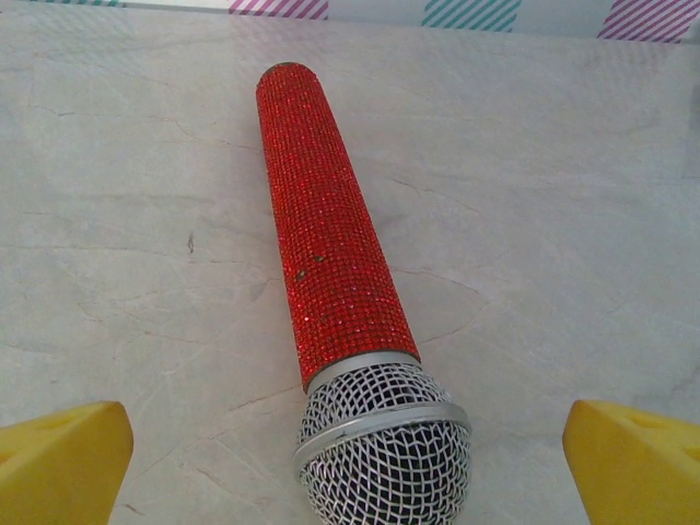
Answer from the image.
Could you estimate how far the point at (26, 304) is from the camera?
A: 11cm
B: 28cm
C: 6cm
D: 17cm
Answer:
D
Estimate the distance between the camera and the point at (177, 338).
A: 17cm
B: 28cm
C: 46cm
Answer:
A
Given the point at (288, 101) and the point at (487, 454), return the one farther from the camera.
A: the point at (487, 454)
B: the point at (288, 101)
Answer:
B
